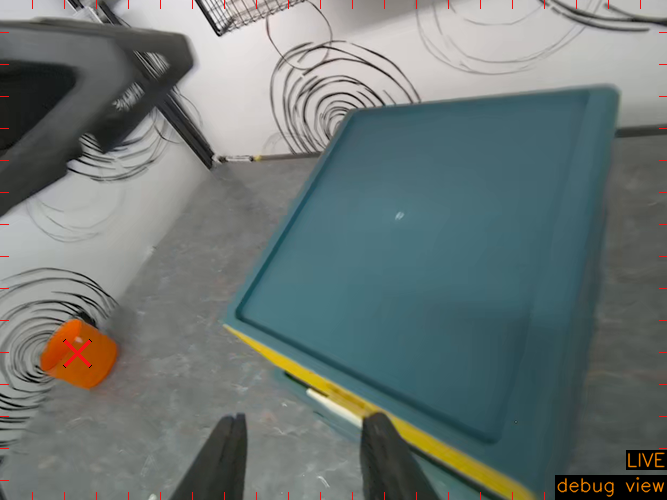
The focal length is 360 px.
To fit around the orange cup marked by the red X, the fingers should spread 116 mm.
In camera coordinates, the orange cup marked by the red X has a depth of 583 mm.
